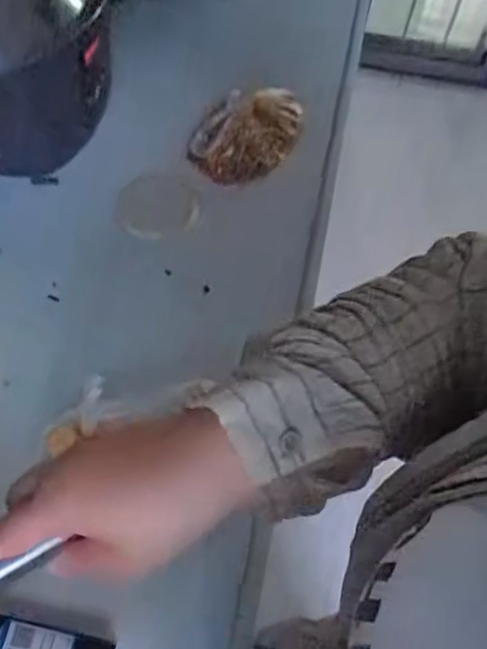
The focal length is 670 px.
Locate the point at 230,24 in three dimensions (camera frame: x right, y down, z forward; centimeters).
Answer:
(-2.9, -50.2, 127.7)

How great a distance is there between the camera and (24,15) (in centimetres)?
66.1

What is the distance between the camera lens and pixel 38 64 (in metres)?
0.709

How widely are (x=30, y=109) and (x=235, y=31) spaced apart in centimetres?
65.5

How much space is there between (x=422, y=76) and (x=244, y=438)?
235.3 centimetres

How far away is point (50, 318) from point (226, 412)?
1.937ft

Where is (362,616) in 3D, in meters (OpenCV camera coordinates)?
(0.046, 0.113, 0.249)

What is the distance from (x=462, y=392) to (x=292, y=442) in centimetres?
8.8

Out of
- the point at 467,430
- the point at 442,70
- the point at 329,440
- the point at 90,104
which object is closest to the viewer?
the point at 467,430

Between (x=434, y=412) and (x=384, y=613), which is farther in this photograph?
(x=434, y=412)

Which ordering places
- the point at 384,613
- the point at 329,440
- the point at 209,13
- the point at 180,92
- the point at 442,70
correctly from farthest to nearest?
the point at 442,70, the point at 180,92, the point at 209,13, the point at 329,440, the point at 384,613

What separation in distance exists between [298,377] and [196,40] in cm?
107.8

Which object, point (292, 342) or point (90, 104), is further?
point (90, 104)

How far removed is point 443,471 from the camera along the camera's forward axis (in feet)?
0.920

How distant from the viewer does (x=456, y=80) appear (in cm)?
253.4

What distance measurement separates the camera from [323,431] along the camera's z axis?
1.037 ft

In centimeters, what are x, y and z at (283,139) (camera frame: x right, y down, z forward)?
(4.4, -21.1, 86.2)

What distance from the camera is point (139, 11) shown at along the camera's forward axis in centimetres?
115.5

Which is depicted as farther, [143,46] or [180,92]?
[180,92]

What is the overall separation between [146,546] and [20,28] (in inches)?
21.95

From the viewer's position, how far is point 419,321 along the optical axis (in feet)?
1.147

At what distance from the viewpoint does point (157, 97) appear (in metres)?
1.388

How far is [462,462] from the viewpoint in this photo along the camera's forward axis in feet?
0.890
